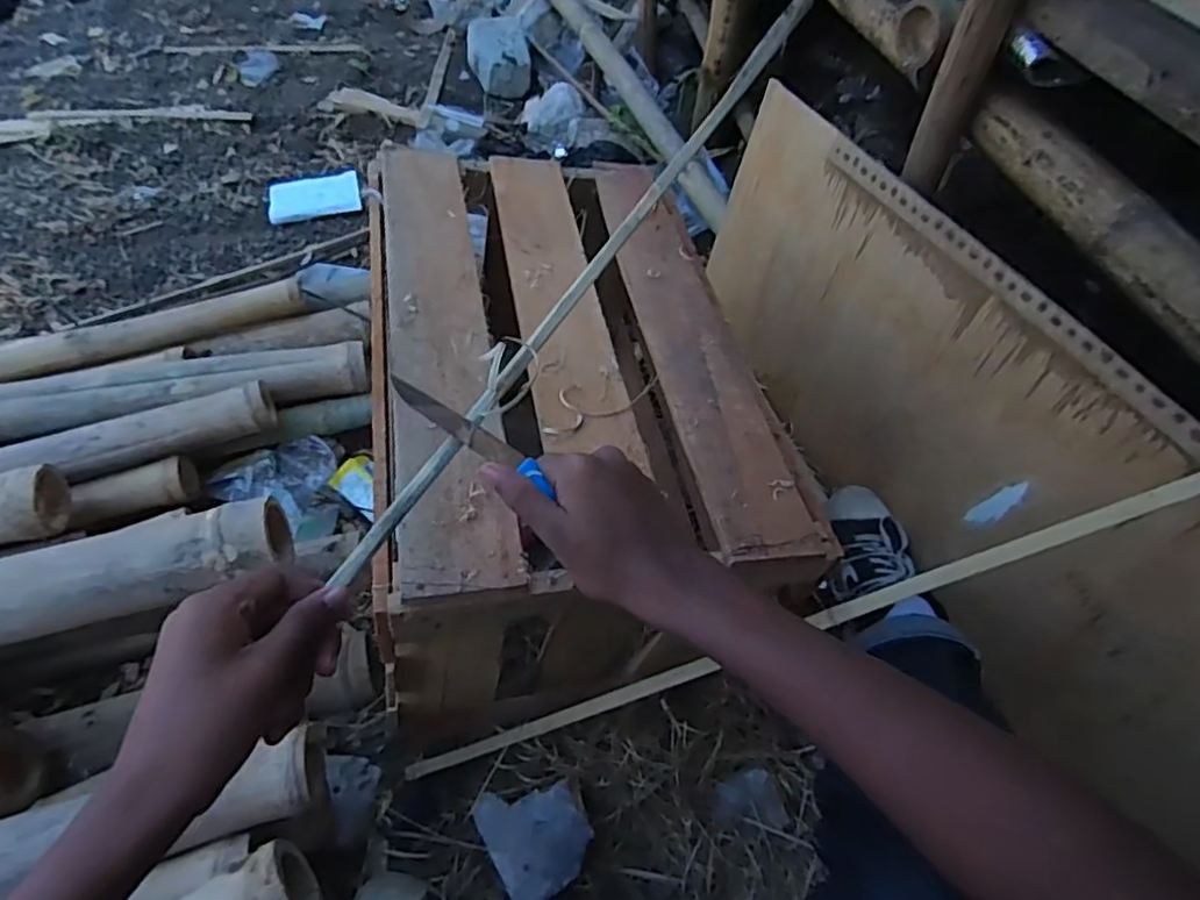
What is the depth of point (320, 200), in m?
1.39
